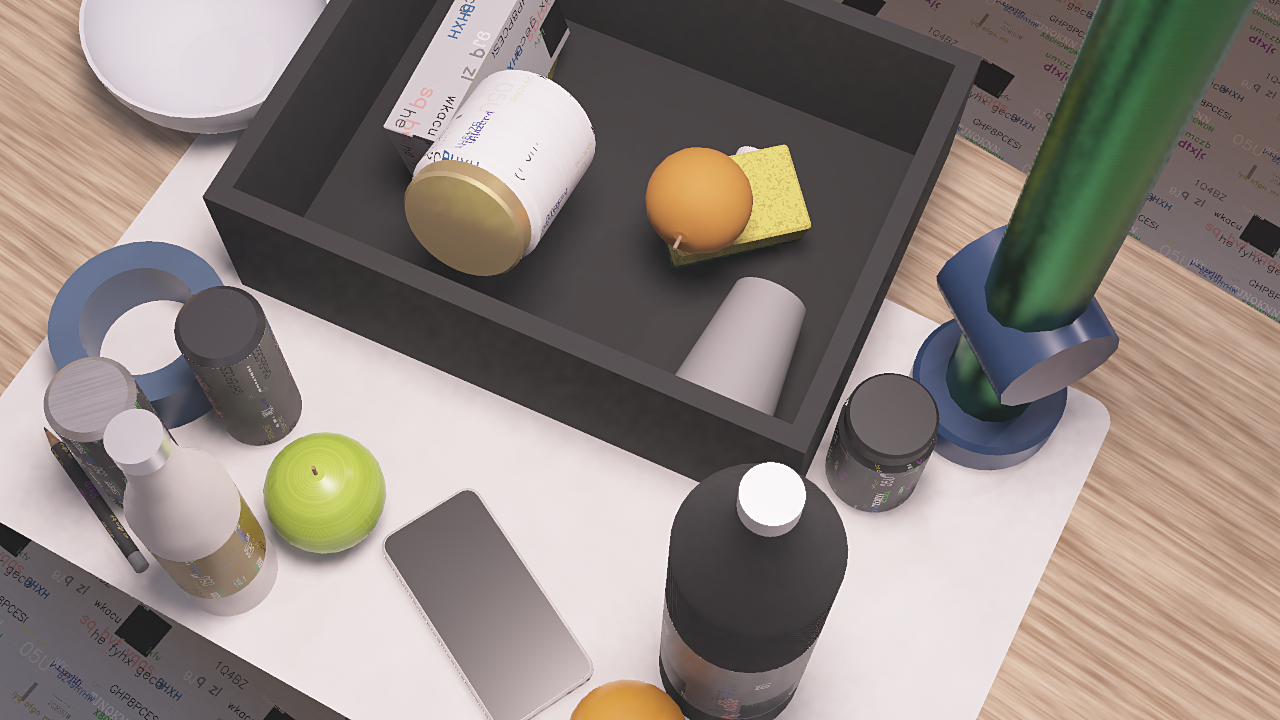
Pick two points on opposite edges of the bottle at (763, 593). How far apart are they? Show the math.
Actual size ≈ 8.4 cm
Edges: (666, 584), (834, 600)
Size in the image = √((834 − 666)² + (600 − 584)²) = 169 px
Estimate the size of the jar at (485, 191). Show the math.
Actual size ≈ 12.9 cm
Edges: (440, 259), (556, 85)
Size in the image = √((556 − 440)² + (259 − 85)²) = 209 px
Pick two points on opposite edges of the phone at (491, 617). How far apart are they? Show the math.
Actual size ≈ 14.7 cm
Edges: (422, 513), (550, 705)
Size in the image = √((550 − 422)² + (705 − 513)²) = 231 px
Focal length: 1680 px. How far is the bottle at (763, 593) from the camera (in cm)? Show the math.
Distance = focal length × actual size ÷ size in the image = 1680 × 8.4 ÷ 169 = 83.5 cm
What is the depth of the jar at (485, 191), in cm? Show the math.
Distance = focal length × actual size ÷ size in the image = 1680 × 12.9 ÷ 209 = 103.7 cm
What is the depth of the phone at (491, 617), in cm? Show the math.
Distance = focal length × actual size ÷ size in the image = 1680 × 14.7 ÷ 231 = 106.9 cm
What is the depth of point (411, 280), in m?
1.006
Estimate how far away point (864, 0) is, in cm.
218.9
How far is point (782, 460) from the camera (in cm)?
98.8
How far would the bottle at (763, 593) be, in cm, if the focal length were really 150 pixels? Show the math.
Distance = focal length × actual size ÷ size in the image = 150 × 8.4 ÷ 169 = 7.5 cm
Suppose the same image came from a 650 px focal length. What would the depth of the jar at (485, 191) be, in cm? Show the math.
Distance = focal length × actual size ÷ size in the image = 650 × 12.9 ÷ 209 = 40.1 cm
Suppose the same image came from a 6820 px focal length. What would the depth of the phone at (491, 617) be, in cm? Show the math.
Distance = focal length × actual size ÷ size in the image = 6820 × 14.7 ÷ 231 = 434.0 cm
